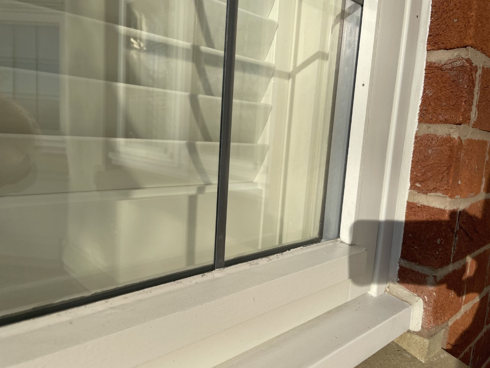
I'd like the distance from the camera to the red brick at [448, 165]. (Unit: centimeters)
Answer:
53.3 cm
